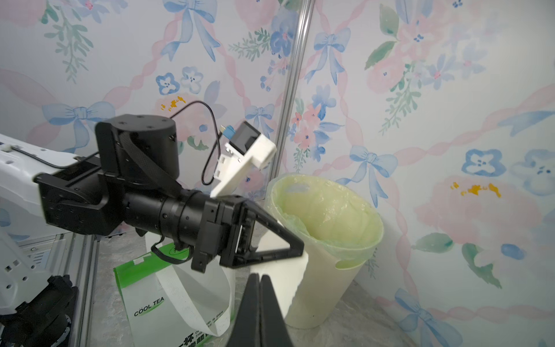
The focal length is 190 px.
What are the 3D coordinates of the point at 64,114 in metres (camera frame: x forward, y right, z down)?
(0.493, -0.511, -0.142)

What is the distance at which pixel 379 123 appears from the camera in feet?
1.884

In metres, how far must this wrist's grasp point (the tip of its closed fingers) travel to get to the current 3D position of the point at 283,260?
0.128

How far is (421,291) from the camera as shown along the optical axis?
52.1cm

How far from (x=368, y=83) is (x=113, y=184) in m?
0.662

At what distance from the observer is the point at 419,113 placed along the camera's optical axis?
49.2cm

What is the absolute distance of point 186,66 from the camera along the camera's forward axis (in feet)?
1.919

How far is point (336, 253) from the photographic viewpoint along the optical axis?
355mm

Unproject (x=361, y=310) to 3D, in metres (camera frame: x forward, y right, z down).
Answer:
(0.579, 0.288, 0.382)

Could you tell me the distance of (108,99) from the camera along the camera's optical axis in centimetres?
52.5

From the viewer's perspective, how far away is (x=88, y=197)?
7.98 inches

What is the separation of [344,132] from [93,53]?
727 millimetres

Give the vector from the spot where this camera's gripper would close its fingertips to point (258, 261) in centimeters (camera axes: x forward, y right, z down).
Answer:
(11.1, -0.8, 3.7)

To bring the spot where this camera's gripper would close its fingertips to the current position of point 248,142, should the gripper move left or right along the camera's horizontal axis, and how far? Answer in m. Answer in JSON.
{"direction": "left", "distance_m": 0.020}

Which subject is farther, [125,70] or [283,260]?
[125,70]

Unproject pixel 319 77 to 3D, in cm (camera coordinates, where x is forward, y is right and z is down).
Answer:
(71.9, 20.0, -33.1)

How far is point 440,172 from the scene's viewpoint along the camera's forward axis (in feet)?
1.538

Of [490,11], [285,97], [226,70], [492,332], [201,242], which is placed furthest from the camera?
[285,97]

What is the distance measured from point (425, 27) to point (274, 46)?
0.445 m

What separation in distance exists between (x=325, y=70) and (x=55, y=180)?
0.744 meters

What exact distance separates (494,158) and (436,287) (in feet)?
1.043

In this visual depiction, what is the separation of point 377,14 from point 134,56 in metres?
0.672

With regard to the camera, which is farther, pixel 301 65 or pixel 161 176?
pixel 301 65

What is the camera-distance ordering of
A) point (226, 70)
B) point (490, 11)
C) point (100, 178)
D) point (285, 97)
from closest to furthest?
1. point (100, 178)
2. point (490, 11)
3. point (226, 70)
4. point (285, 97)

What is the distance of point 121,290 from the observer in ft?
0.943

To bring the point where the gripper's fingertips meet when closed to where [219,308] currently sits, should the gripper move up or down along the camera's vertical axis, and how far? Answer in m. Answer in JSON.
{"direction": "down", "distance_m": 0.228}
